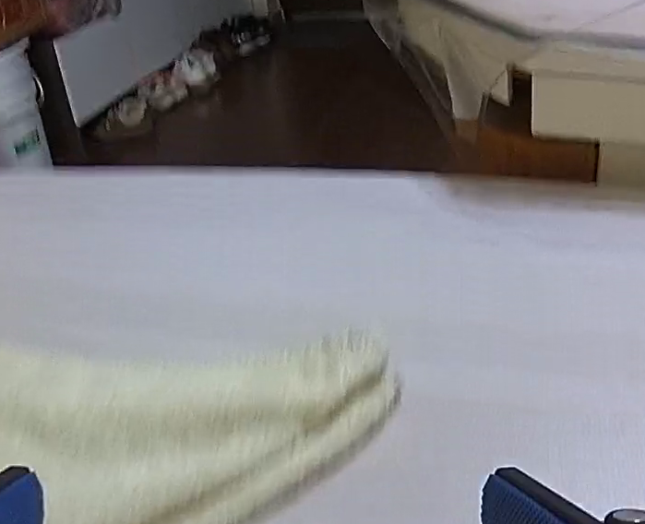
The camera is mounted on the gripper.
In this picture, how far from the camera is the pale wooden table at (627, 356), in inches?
Approximately 10.6in.
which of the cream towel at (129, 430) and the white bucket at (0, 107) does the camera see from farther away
The white bucket is further.
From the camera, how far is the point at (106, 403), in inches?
It's about 9.9in away.
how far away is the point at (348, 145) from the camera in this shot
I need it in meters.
2.086m, roughly.
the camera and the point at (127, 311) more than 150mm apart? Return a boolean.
true
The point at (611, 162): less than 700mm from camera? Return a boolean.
true
